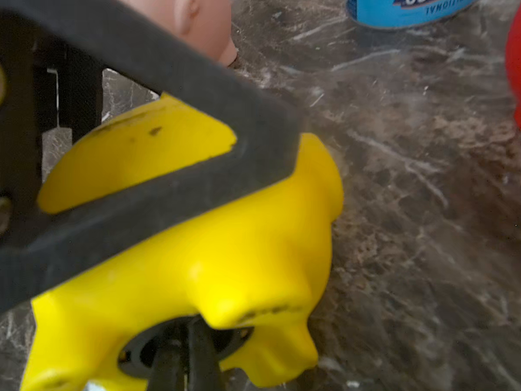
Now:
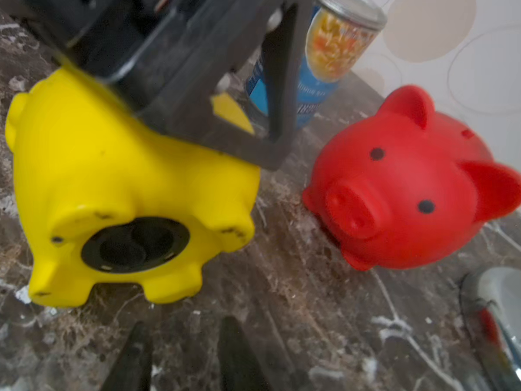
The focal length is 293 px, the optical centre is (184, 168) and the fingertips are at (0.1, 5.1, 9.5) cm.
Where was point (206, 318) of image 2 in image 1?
out of view
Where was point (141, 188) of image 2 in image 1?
[102, 313]
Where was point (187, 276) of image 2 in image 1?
[287, 348]
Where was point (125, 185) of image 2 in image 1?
[75, 321]
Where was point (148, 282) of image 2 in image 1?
[246, 366]
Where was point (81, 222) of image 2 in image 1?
out of view
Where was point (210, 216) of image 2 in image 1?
[211, 309]
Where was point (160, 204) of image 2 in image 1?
[144, 314]
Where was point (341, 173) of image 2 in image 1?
out of view
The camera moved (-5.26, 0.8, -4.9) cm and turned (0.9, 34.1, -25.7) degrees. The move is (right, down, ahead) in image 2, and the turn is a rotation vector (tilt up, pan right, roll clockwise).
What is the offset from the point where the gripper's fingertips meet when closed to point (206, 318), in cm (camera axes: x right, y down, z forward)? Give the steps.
Same point in image 1: out of view, so can't triangulate
Depth by eye ≈ 16.7 cm
Right of the camera ≈ 1.3 cm
Down from the camera ≈ 8.0 cm
Offset = (right, down, depth) − fingertips = (1.3, 8.0, 16.7) − (0.1, 5.1, 9.5) = (1.2, 2.9, 7.2) cm
Between the fingers? no
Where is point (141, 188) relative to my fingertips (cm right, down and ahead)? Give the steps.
Same point in image 1: (102, 313)
Lens distortion: small
Corrected for the turn = (102, 313) rotated by (-0.9, -34.1, 25.7) degrees = (-272, 273)
Disparity in x = -272 − 141 = -413 px
Pixels from centre = -272 − 184 = -456 px
Depth = (focal length × move right − pixels from centre × move ahead) / disparity = (293 × (-5.26) − (-456) × (-4.9)) / (-413) = (-1541.18 − 2234.4) / (-413) = -3775.58 / (-413) = 9.1 cm
Right of the camera = (x − centre x) × depth / focal length = (141 − 184) × 9.1 / 293 = -1.3 cm
Down from the camera = (y − centre y) × depth / focal length = (188 − 168) × 9.1 / 293 = 0.6 cm
Offset = (right, down, depth) − fingertips = (-1.3, 0.6, 9.1) − (0.1, 5.1, 9.5) = (-1.4, -4.5, -0.4) cm
Between the fingers? no
